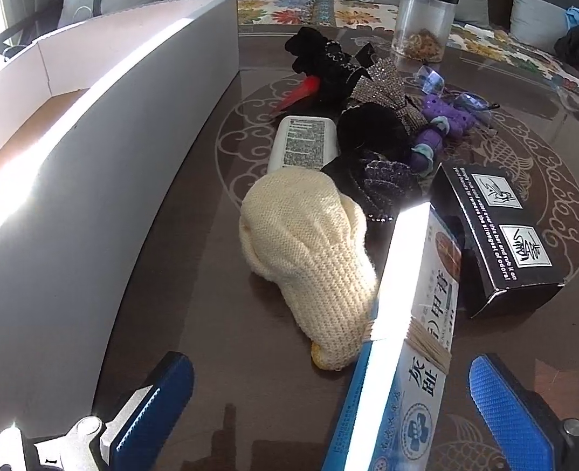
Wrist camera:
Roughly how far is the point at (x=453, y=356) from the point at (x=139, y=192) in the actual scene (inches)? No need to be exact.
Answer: 8 in
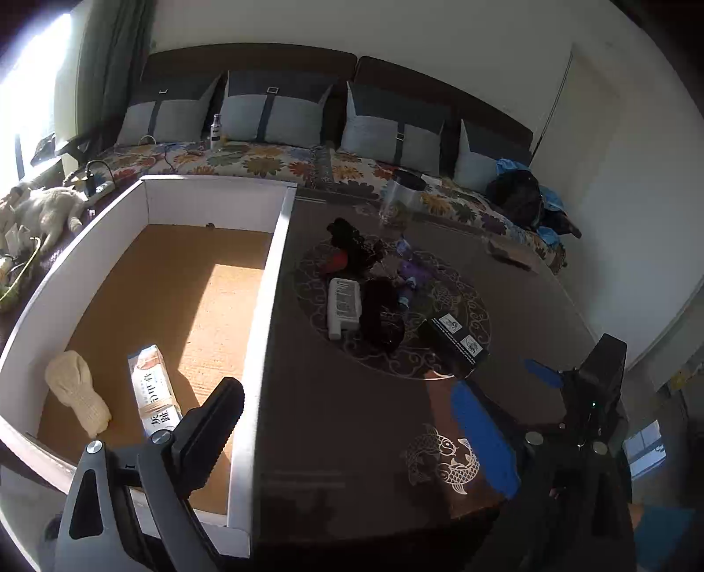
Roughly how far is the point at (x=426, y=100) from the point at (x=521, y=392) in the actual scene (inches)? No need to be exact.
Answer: 60 in
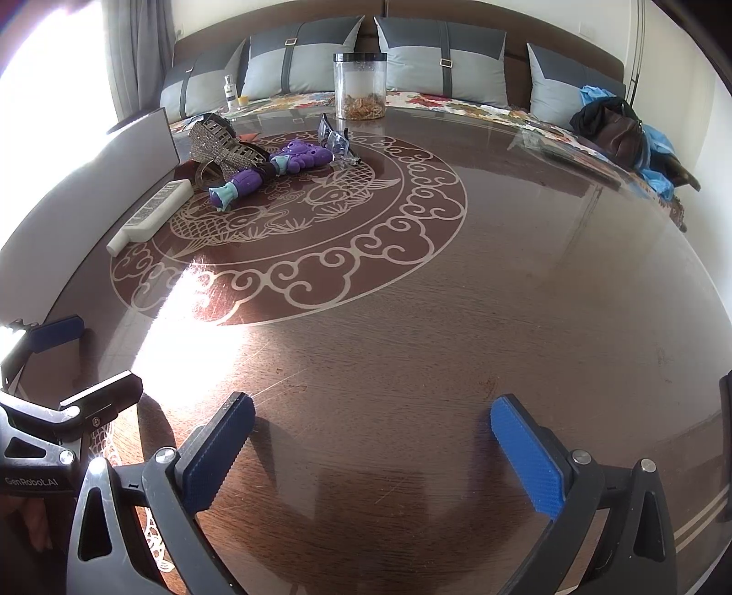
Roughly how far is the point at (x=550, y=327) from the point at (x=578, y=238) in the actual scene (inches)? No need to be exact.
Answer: 5 in
